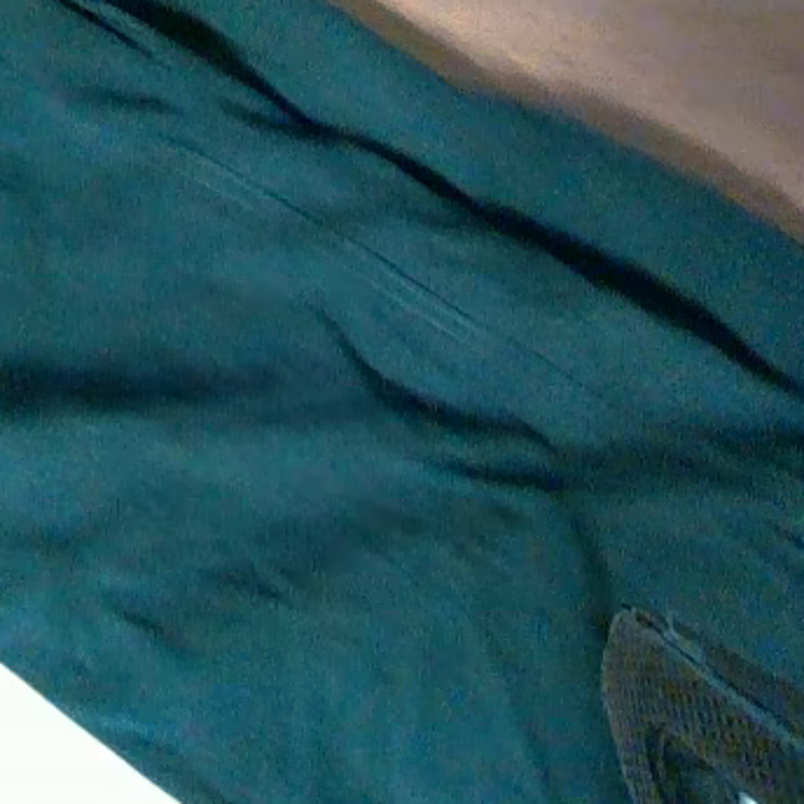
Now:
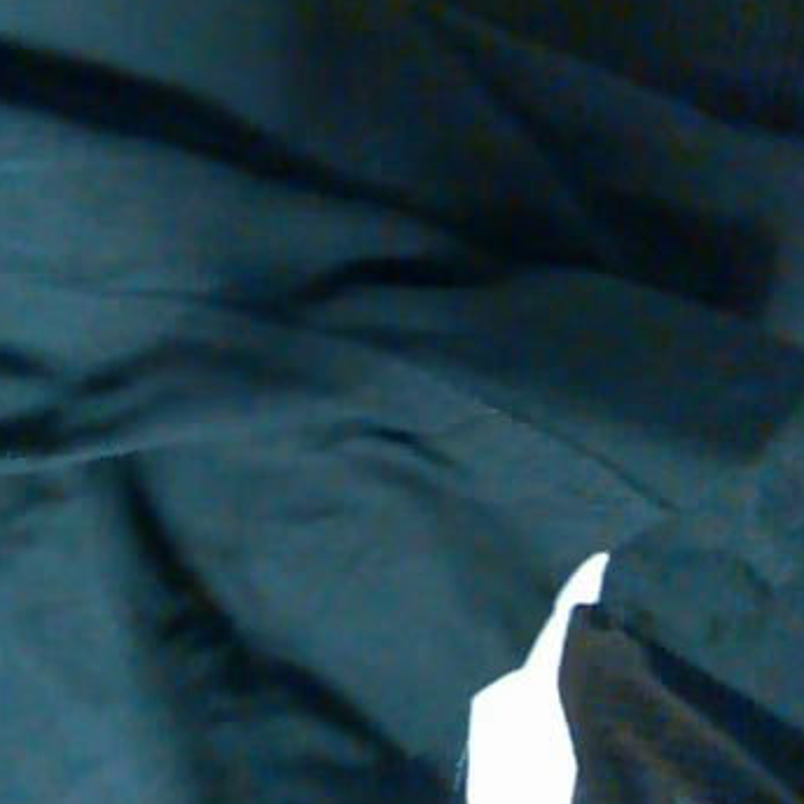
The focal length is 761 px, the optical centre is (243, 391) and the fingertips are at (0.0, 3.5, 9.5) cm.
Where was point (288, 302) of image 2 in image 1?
[745, 448]
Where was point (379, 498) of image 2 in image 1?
[778, 588]
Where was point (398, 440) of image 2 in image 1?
out of view
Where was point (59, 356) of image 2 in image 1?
[572, 442]
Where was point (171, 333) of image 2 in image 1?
[647, 439]
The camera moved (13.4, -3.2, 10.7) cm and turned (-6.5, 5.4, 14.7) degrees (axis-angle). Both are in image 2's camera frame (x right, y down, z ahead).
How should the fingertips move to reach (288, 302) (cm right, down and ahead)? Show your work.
Same point in image 1: (745, 448)
Lens distortion: small
Corrected for the turn = (745, 448) rotated by (6.5, -5.4, -14.7) degrees = (639, 247)
Parallax in x = 639 − 288 = 351 px
Pixels from centre = 639 − 243 = 396 px
Depth = (focal length × move right − pixels from centre × move ahead) / parallax = (761 × 13.4 − 396 × 10.7) / 351 = (10197.4 − 4237.2) / 351 = 5960.2 / 351 = 17.0 cm
Right of the camera = (x − centre x) × depth / focal length = (288 − 243) × 17.0 / 761 = 1.0 cm
Down from the camera = (y − centre y) × depth / focal length = (302 − 391) × 17.0 / 761 = -2.0 cm
Offset = (right, down, depth) − fingertips = (1.0, -2.0, 17.0) − (0.0, 3.5, 9.5) = (1.0, -5.5, 7.5) cm
Between the fingers? no
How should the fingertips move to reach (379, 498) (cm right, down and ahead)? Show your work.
Same point in image 1: (778, 588)
Lens distortion: small
Corrected for the turn = (778, 588) rotated by (6.5, -5.4, -14.7) degrees = (691, 368)
Parallax in x = 691 − 379 = 312 px
Pixels from centre = 691 − 243 = 448 px
Depth = (focal length × move right − pixels from centre × move ahead) / parallax = (761 × 13.4 − 448 × 10.7) / 312 = (10197.4 − 4793.6) / 312 = 5403.8 / 312 = 17.3 cm
Right of the camera = (x − centre x) × depth / focal length = (379 − 243) × 17.3 / 761 = 3.1 cm
Down from the camera = (y − centre y) × depth / focal length = (498 − 391) × 17.3 / 761 = 2.4 cm
Offset = (right, down, depth) − fingertips = (3.1, 2.4, 17.3) − (0.0, 3.5, 9.5) = (3.1, -1.1, 7.8) cm
Between the fingers? no
